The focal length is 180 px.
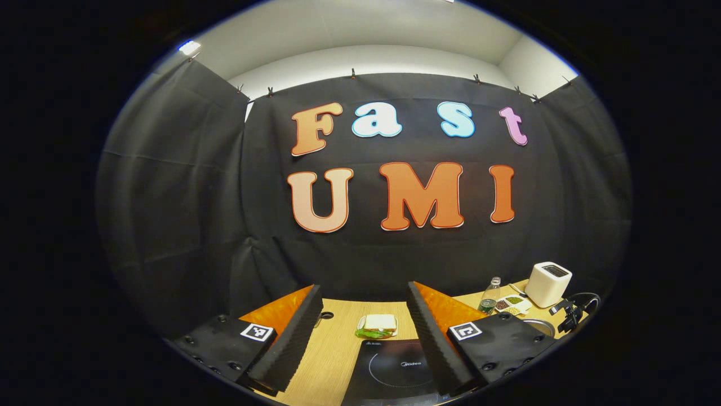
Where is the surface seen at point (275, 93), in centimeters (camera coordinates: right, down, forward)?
(-57.8, -88.1, 93.1)

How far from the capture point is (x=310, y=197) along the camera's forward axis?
32.60 inches

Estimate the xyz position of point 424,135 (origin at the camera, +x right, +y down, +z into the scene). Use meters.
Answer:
(0.305, -0.368, 0.738)

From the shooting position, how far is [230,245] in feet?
2.256

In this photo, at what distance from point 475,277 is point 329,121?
1152 millimetres

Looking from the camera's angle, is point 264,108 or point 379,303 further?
point 264,108

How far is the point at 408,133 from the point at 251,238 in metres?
1.002

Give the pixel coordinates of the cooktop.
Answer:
(394, 369)

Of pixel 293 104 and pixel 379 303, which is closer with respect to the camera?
pixel 379 303

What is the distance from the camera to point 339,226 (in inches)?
31.59

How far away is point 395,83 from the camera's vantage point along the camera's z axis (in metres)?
0.772

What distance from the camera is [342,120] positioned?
2.674 ft

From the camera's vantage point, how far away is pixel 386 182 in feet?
2.502

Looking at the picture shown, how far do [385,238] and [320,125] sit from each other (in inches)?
27.84

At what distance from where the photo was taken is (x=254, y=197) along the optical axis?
2.896 ft

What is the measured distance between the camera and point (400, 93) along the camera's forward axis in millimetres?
767

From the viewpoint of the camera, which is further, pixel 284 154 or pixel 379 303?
pixel 284 154

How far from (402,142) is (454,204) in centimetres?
39.1
